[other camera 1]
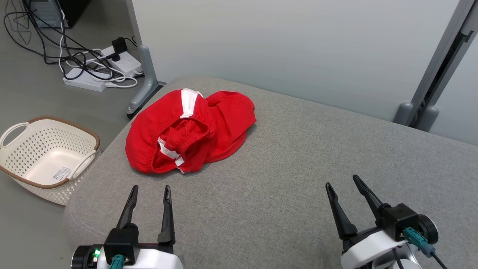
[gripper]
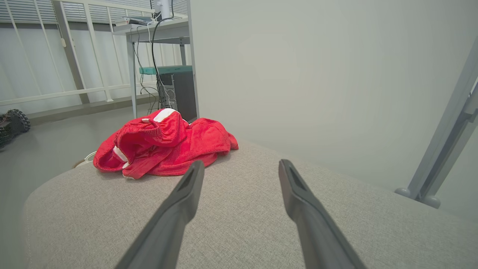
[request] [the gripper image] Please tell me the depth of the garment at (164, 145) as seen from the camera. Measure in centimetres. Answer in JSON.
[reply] {"answer_cm": 34.5}
